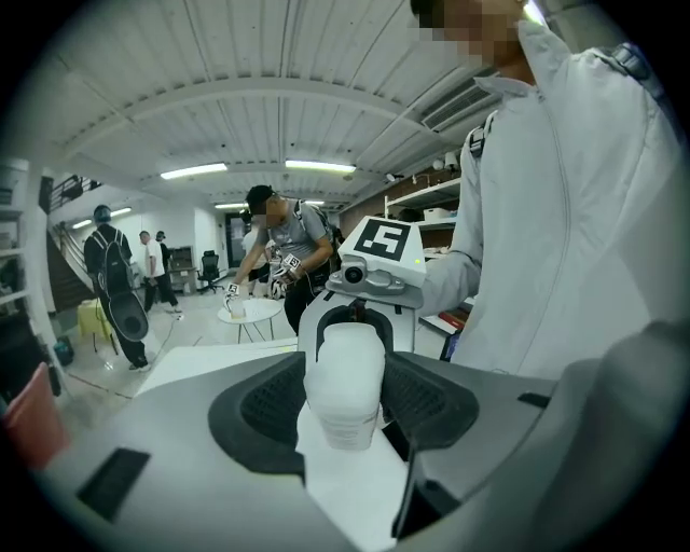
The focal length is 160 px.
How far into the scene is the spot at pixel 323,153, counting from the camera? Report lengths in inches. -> 116.1
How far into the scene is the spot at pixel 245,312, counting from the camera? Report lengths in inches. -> 46.3
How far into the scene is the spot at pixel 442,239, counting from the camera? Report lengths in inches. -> 102.5
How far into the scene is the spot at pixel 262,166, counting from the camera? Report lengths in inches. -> 120.1
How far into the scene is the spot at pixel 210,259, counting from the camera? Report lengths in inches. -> 162.3
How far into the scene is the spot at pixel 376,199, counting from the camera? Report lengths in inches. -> 187.4
